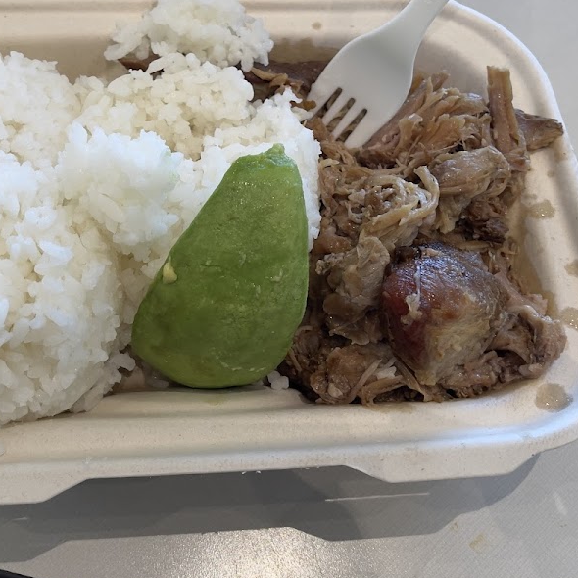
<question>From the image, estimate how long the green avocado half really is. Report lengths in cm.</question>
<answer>It's about 6.5 centimeters long.</answer>
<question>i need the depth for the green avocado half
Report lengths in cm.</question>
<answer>It's 21.6 centimeters away.</answer>
